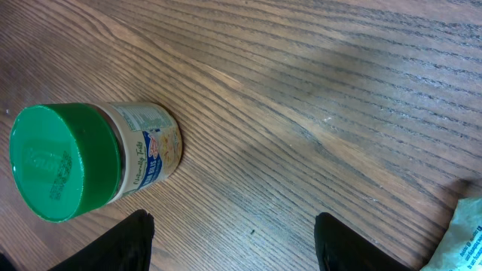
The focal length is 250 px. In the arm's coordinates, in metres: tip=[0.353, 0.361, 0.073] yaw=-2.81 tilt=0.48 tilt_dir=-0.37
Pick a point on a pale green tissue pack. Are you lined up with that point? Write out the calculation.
Pale green tissue pack: at (456, 257)
Going straight down, the gripper lands at: (282, 172)
Offset right in the image ≈ 0.088 m
Offset up in the image ≈ -0.025 m
Image right, in the arm's axes = (cos(yaw), sin(yaw)) = (cos(-2.81), sin(-2.81)) = (-0.946, -0.326)
Image up, in the arm's axes = (-sin(yaw), cos(yaw)) = (0.326, -0.946)
Move = offset right × image right + offset up × image up = 0.088 × (-0.946, -0.326) + (-0.025) × (0.326, -0.946) = (-0.091, -0.005) m
Goal = tip + move = (0.353, 0.361) + (-0.091, -0.005) = (0.262, 0.356) m
Length of the move = √((-0.091)² + (-0.005)²) = 0.091 m
Lined up (within 0.02 m)? 0.091 ≥ 0.02, so no
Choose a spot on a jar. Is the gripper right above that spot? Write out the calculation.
Jar: at (94, 150)
Going straight down, the gripper lands at: (282, 172)
Offset right in the image ≈ -0.082 m
Offset up in the image ≈ 0.022 m
Image right, in the arm's axes = (cos(yaw), sin(yaw)) = (cos(-2.81), sin(-2.81)) = (-0.946, -0.326)
Image up, in the arm's axes = (-sin(yaw), cos(yaw)) = (0.326, -0.946)
Move = offset right × image right + offset up × image up = -0.082 × (-0.946, -0.326) + 0.022 × (0.326, -0.946) = (0.085, 0.006) m
Goal = tip + move = (0.353, 0.361) + (0.085, 0.006) = (0.438, 0.367) m
Length of the move = √(0.085² + 0.006²) = 0.085 m
Lined up (within 0.02 m)? 0.085 ≥ 0.02, so no
